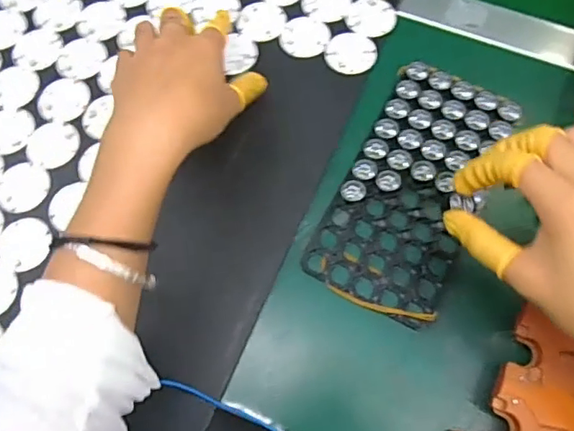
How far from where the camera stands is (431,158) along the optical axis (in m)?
0.42

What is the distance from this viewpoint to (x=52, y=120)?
44.1 centimetres

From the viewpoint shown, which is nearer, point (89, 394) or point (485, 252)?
point (89, 394)

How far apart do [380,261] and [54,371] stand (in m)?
0.23

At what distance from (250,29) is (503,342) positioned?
317 mm

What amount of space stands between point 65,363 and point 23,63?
299 mm

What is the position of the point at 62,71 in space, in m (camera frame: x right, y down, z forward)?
(-0.188, -0.120, 0.458)

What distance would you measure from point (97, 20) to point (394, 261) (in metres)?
0.32

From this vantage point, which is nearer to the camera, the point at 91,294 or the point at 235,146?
the point at 91,294

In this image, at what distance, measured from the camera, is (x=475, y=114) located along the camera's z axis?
0.43m

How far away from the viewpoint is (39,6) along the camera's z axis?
47.8cm

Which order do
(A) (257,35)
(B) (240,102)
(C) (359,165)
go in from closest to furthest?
(B) (240,102)
(C) (359,165)
(A) (257,35)

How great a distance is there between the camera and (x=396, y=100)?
433mm

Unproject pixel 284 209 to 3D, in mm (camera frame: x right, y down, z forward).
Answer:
(-2, -5, 441)

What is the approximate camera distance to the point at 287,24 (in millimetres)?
466

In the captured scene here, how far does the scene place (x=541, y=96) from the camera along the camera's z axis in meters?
0.45

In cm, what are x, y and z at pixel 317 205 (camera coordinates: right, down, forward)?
(2.3, -0.8, 41.4)

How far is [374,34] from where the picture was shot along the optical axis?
0.46 m

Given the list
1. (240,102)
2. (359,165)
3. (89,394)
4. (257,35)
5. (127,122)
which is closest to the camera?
(89,394)

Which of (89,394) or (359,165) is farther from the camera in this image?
(359,165)

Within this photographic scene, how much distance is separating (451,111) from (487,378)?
20.2 centimetres

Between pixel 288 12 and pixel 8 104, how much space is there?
0.803 feet

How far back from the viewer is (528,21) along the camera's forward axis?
0.47 meters
